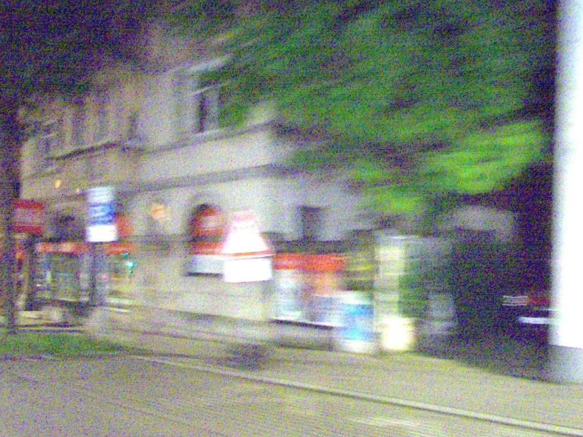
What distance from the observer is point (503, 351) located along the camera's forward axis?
10.1m

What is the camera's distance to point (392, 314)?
964 cm

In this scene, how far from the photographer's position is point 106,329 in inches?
629

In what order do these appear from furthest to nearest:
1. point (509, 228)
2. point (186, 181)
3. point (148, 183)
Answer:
point (509, 228), point (148, 183), point (186, 181)

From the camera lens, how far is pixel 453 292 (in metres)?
10.7

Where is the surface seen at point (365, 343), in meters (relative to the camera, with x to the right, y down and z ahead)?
(1.27, 2.09, 9.73)

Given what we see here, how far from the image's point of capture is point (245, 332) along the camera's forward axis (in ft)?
38.5

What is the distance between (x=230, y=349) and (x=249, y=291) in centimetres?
128

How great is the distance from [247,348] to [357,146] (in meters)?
4.60

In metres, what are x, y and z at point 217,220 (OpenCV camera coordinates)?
(-1.63, 0.06, 13.15)

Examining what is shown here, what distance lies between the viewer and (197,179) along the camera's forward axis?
13.3 meters

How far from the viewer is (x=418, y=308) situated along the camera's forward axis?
32.1 feet

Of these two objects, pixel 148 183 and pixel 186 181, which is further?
pixel 148 183

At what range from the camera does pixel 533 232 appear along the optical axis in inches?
679

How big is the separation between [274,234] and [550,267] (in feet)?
20.8

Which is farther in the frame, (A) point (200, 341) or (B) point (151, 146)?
(B) point (151, 146)

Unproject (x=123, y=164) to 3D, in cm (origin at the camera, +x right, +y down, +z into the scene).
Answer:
(-419, -129, 1500)

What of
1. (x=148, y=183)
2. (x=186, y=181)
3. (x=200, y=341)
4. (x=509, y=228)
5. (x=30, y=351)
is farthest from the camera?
(x=509, y=228)

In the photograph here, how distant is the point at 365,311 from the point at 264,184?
3.47 meters

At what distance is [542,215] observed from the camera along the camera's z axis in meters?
17.5

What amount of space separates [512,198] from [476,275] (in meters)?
5.66

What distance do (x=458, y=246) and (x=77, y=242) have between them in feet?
36.6

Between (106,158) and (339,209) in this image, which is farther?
(106,158)
